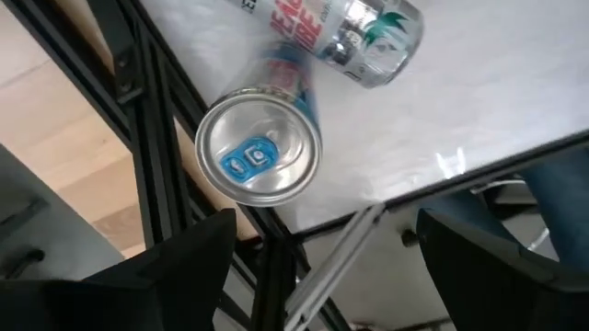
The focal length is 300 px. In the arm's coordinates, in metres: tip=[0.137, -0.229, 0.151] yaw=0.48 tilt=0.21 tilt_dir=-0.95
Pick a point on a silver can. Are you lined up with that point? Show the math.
Silver can: at (259, 134)
Where the gripper would land: (318, 185)
Offset right in the picture ≈ -0.024 m
Offset up in the picture ≈ 0.023 m
Picture right, in the arm's axes = (cos(yaw), sin(yaw)) = (cos(0.48), sin(0.48)) = (0.887, 0.462)
Picture up, in the arm's axes = (-sin(yaw), cos(yaw)) = (-0.462, 0.887)
Move = offset right × picture right + offset up × picture up = -0.024 × (0.887, 0.462) + 0.023 × (-0.462, 0.887) = (-0.032, 0.009) m
New position = tip + move = (0.137, -0.229) + (-0.032, 0.009) = (0.105, -0.220) m
Distance to move = √((-0.032)² + 0.009²) = 0.033 m
Lined up (within 0.02 m)? 0.033 ≥ 0.02, so no
